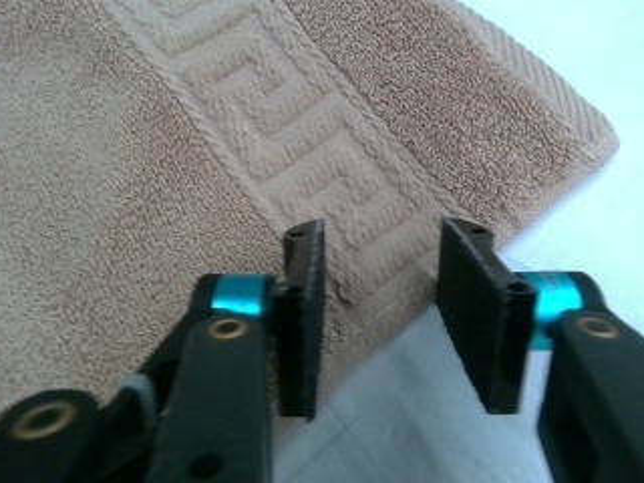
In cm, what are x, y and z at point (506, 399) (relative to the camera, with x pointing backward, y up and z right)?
(-7.5, -2.8, 3.2)

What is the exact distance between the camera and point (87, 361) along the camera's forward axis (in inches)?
4.35

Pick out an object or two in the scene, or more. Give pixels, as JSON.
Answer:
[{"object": "raised key-pattern border band", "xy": [314, 151]}]

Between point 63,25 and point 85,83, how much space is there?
0.036 m

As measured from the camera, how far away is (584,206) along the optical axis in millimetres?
120

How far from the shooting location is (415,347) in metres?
0.110

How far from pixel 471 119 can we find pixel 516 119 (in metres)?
0.013

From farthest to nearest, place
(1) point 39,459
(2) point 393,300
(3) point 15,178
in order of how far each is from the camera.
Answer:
(3) point 15,178, (2) point 393,300, (1) point 39,459

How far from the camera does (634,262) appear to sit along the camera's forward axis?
0.125 meters

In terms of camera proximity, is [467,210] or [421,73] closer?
[467,210]

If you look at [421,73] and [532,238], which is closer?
[532,238]

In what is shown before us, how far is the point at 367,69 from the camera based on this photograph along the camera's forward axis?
5.92 inches

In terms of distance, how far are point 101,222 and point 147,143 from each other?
0.029 metres

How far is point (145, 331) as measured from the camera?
0.372 ft

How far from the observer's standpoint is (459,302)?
0.088 metres

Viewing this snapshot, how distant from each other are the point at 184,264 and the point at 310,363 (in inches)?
2.36

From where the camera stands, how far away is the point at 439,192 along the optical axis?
0.403 feet

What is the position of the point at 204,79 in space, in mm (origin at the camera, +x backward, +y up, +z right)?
(-153, 56, -41)
